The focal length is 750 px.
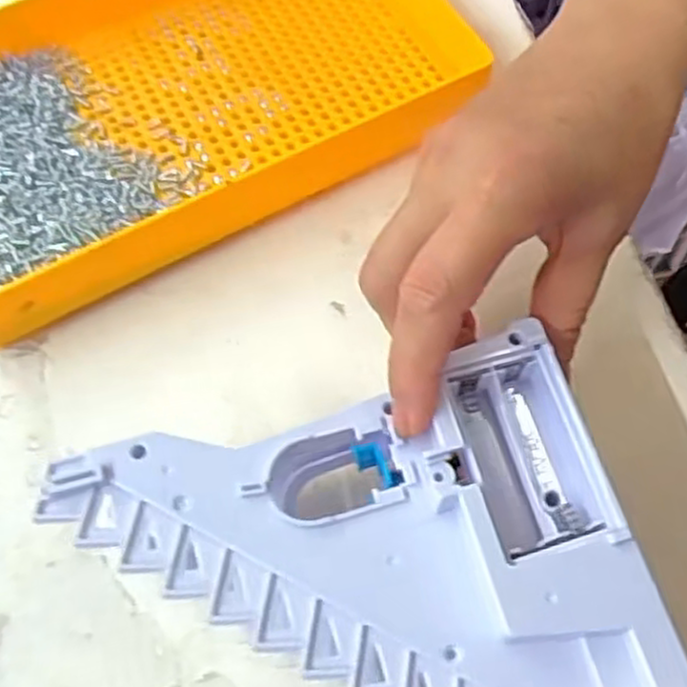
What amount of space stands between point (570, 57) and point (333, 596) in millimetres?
180

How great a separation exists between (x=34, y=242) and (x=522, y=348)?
0.200 metres

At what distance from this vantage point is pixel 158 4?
37.5 centimetres

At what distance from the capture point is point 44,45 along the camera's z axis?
1.208 feet

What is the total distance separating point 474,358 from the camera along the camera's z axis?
23.7 centimetres

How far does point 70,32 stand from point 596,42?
25.7cm

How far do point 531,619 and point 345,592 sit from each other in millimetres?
53

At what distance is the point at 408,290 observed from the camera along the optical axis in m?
0.213

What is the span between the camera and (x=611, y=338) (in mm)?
301

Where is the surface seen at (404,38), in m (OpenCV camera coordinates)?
(0.030, -0.148, 0.353)

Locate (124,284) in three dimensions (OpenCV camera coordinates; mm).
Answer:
(-88, -25, 317)

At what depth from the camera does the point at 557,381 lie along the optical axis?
0.235 meters

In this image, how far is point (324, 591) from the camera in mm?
221

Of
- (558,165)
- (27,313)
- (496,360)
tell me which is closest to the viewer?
(558,165)

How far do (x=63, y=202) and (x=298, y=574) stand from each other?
0.191 m

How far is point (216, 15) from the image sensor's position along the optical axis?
369 millimetres

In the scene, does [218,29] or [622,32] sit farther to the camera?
[218,29]

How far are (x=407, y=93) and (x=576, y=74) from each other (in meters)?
0.131

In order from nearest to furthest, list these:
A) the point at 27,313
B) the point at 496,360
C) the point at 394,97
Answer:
the point at 496,360
the point at 27,313
the point at 394,97

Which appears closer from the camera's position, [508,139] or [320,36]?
[508,139]

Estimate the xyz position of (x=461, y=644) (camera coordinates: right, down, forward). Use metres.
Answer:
(0.034, 0.084, 0.213)

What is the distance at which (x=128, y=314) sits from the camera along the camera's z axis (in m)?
0.324

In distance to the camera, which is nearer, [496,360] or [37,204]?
[496,360]
